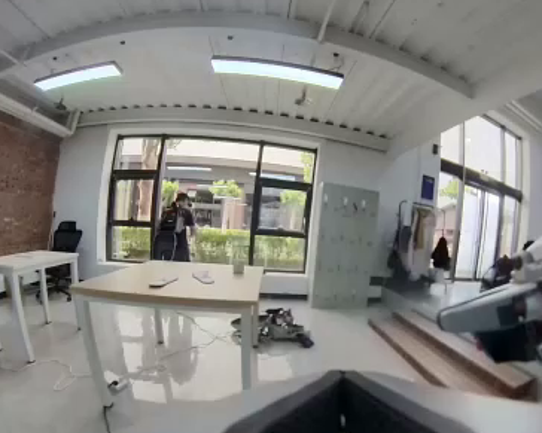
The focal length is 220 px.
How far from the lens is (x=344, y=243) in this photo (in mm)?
2929

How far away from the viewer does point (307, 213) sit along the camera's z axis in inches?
144.07

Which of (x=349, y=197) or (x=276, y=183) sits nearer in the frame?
(x=349, y=197)

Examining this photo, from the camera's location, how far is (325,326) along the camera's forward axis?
2.227 metres

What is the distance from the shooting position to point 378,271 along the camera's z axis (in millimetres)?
3217

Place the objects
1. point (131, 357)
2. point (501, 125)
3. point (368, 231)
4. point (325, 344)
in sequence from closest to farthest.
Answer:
point (131, 357), point (325, 344), point (368, 231), point (501, 125)

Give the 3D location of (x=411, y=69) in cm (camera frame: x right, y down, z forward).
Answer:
(109.4, -132.7, 155.0)

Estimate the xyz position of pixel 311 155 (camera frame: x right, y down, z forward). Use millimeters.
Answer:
(651, -1030, 3717)

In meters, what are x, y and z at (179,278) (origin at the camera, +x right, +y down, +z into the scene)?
(-0.556, 0.353, 1.308)

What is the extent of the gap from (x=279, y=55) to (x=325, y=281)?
8.885 feet

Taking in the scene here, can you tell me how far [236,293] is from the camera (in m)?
1.062

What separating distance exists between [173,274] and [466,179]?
5262mm

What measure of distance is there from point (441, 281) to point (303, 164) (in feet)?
10.055

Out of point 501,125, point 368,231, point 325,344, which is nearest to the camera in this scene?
point 325,344

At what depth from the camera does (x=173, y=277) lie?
129.8cm

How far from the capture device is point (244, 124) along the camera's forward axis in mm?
3351

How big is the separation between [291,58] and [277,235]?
2450 mm

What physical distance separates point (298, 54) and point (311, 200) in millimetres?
2146

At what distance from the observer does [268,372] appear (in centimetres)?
139.2

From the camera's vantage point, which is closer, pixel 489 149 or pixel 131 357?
pixel 131 357

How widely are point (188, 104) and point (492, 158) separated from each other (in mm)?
6159

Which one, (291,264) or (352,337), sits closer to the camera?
(352,337)

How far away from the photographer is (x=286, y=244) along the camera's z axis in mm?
3666
